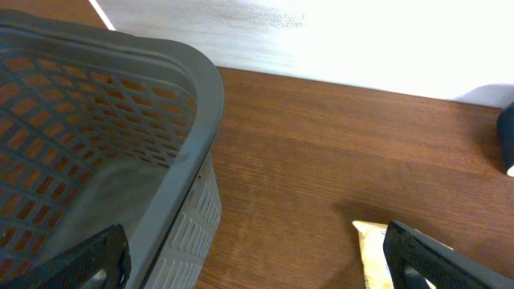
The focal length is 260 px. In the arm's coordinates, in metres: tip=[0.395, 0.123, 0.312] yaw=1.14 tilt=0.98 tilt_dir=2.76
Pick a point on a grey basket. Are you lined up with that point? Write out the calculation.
Grey basket: at (111, 112)
Spot straight below the gripper: (273, 281)
Error right in the picture ≈ -0.194 m
Error up in the picture ≈ 0.178 m
Picture right, in the arm's axes = (cos(yaw), sin(yaw)) = (cos(1.14), sin(1.14)) = (0.418, 0.909)
Picture up, in the arm's axes = (-sin(yaw), cos(yaw)) = (-0.909, 0.418)
Move = error right × picture right + error up × picture up = -0.194 × (0.418, 0.909) + 0.178 × (-0.909, 0.418) = (-0.243, -0.102) m
Goal = tip + move = (0.395, 0.123) + (-0.243, -0.102) = (0.152, 0.021) m
Length of the move = √((-0.243)² + (-0.102)²) = 0.264 m
Lined up (within 0.02 m)? 0.264 ≥ 0.02, so no
